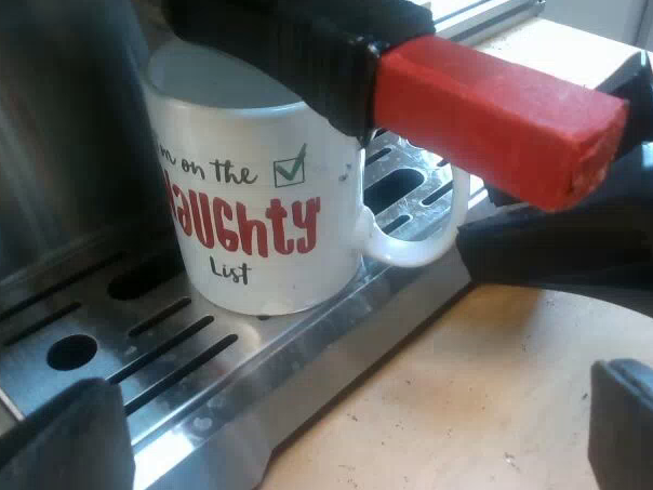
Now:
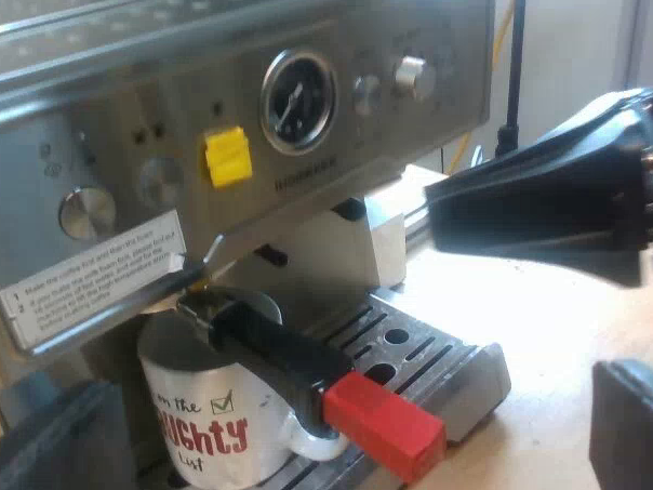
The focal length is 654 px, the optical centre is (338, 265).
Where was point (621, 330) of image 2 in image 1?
out of view
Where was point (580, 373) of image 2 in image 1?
hidden
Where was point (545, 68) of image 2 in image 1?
out of view
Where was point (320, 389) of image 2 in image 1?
[373, 47]
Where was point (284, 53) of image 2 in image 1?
out of view
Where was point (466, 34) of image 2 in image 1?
out of view
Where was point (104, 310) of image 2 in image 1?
out of view
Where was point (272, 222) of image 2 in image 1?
out of view
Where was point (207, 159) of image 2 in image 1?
out of view
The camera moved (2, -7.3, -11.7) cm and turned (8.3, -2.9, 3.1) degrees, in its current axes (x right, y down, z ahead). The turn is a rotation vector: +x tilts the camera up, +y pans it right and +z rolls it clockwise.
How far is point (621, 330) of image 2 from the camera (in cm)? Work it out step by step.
In image 1: out of view, so can't triangulate
Depth: about 56.5 cm
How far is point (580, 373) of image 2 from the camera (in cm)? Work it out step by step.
In image 1: hidden, so can't triangulate
Depth: about 52.4 cm
